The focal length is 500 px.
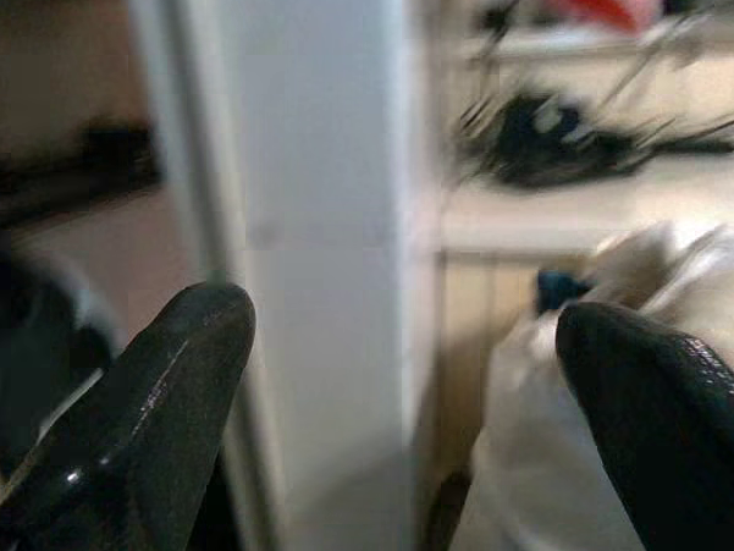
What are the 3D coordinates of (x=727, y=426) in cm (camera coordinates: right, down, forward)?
(4.4, 1.8, 6.0)

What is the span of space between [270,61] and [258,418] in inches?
12.32

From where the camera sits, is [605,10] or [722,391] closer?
[722,391]

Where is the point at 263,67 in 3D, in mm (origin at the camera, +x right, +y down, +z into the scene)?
(-74, -148, 351)

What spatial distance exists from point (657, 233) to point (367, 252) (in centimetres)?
22.4

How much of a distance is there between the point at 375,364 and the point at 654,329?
35.8 cm

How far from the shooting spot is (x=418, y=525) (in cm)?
49.2

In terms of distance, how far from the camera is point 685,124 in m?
0.898

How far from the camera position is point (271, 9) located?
1.106ft

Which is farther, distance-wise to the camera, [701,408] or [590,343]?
[590,343]

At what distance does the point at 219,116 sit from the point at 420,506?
0.401 metres

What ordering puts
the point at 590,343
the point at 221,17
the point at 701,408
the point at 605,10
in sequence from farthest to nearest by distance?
the point at 605,10 > the point at 221,17 > the point at 590,343 > the point at 701,408

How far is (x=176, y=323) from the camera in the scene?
7.8 cm

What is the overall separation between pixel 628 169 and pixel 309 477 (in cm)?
65.6

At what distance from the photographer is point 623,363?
0.259 ft

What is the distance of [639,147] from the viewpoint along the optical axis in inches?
30.72

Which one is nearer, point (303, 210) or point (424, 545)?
point (303, 210)

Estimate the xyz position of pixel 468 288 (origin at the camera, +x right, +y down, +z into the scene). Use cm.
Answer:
(12.8, 1.8, 62.6)

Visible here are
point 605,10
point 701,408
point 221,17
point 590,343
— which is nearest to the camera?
point 701,408

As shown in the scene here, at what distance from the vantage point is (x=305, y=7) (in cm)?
33.3

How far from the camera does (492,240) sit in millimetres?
593

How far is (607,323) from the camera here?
0.084 metres

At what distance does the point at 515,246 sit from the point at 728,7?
0.662 metres
